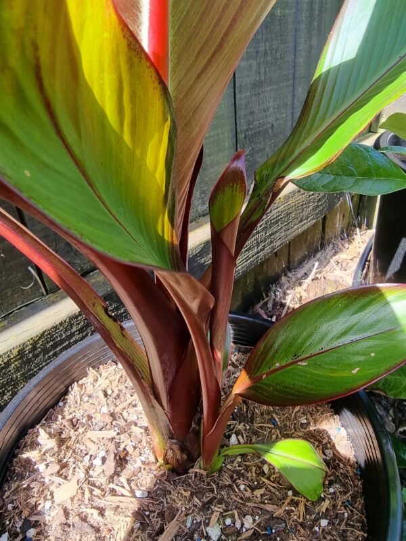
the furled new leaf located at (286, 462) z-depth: 50.1 centimeters
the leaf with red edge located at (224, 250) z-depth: 42.2 centimeters
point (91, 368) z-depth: 64.1 centimeters
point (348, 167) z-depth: 50.7 centimeters
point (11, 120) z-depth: 27.5 centimeters
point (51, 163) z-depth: 28.4 centimeters
